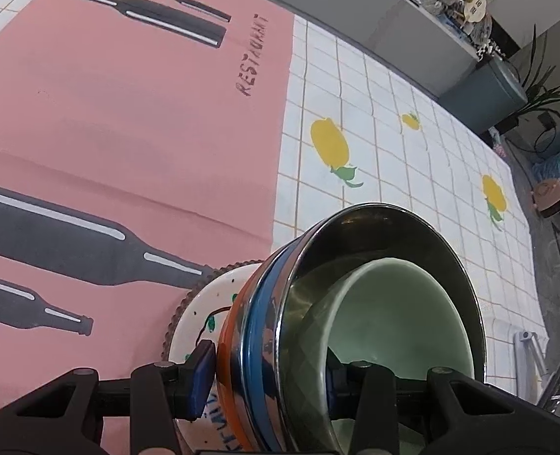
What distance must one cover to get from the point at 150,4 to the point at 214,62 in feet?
0.358

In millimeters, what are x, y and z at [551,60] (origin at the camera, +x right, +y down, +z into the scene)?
(1387, -892, 1372)

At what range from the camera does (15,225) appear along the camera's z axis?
0.187 m

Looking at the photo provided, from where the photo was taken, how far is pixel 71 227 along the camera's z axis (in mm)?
206

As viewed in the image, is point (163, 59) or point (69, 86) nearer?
point (69, 86)

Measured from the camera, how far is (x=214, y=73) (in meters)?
0.326

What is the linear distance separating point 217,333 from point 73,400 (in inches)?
5.42

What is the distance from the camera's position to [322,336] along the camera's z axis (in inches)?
4.54

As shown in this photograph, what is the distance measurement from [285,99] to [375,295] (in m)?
0.261

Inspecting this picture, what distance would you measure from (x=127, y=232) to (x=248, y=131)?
0.143m

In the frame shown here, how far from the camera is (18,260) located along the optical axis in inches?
7.11

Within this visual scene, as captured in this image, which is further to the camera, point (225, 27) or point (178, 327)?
point (225, 27)

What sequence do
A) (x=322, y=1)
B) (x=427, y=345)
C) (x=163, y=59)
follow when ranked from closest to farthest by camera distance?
1. (x=427, y=345)
2. (x=163, y=59)
3. (x=322, y=1)

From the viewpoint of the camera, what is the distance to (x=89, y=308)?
19.3cm

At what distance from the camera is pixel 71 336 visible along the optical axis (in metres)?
0.181

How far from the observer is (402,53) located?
139.5 cm

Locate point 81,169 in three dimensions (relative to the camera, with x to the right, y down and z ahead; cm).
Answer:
(-13.4, -4.2, 22.5)

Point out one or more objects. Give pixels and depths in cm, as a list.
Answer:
- pink cloth (91, 119): 24.3 cm
- counter (389, 94): 48.2 cm
